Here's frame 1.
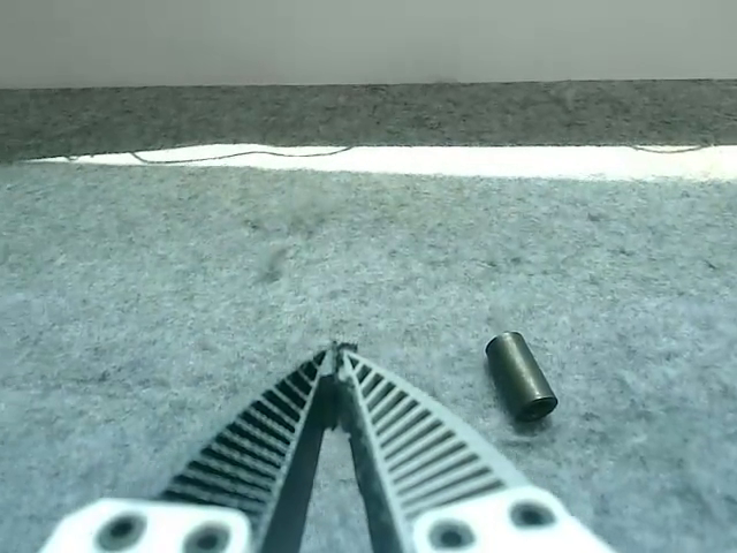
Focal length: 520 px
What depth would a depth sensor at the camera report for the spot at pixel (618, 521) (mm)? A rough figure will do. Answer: 188mm
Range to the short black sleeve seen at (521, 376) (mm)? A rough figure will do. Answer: 215mm
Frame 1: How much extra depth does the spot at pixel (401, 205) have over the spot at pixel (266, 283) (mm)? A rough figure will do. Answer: 43mm
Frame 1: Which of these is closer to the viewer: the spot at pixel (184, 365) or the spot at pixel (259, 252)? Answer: the spot at pixel (184, 365)
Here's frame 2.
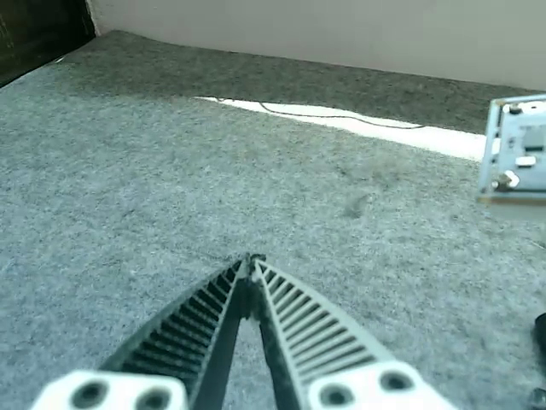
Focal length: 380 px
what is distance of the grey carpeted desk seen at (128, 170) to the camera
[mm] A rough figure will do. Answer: 322mm
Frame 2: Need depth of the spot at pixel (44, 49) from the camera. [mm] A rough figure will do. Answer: 502mm
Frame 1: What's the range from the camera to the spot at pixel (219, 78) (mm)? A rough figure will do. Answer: 450mm
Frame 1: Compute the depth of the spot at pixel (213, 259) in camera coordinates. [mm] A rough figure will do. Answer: 293mm
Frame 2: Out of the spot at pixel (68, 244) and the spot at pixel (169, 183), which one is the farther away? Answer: the spot at pixel (169, 183)
